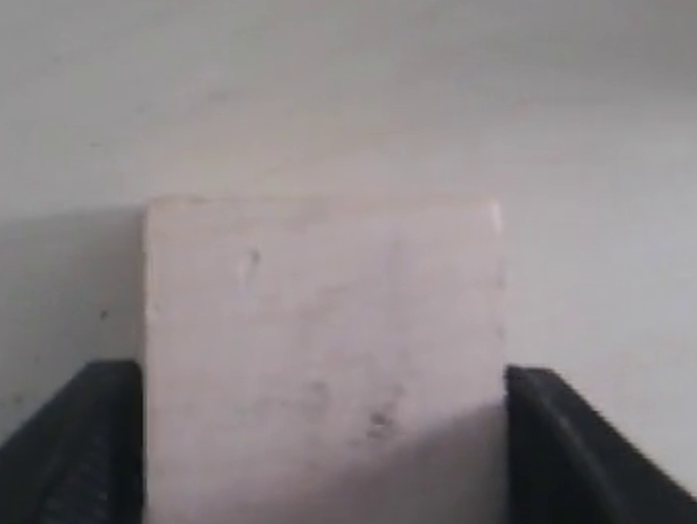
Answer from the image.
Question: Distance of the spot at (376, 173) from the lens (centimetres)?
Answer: It's 14.8 cm away.

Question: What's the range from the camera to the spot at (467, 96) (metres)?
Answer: Looks like 0.151 m.

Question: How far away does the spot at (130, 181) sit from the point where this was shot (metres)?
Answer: Somewhere near 0.141 m.

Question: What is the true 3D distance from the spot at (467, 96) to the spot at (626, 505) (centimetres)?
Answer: About 7.8 cm, straight-line.

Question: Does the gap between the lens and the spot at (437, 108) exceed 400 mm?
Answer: No.

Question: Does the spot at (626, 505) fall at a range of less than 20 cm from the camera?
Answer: Yes.

